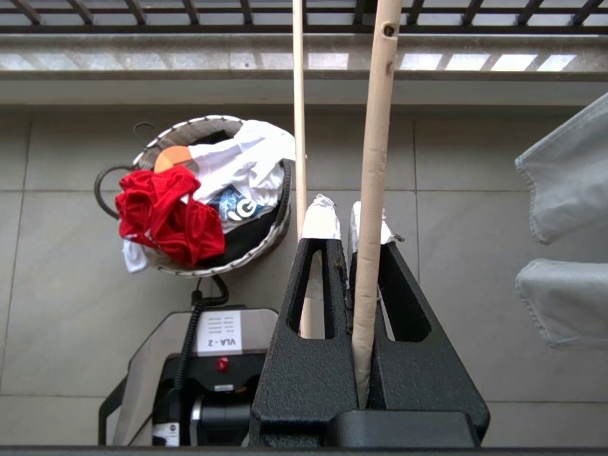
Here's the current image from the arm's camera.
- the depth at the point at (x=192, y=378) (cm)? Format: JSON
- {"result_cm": 92.6}
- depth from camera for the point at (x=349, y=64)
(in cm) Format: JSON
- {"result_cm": 98.4}
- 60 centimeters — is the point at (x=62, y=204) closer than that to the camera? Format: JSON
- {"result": false}
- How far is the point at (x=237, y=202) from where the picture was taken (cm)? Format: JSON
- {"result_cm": 89.3}
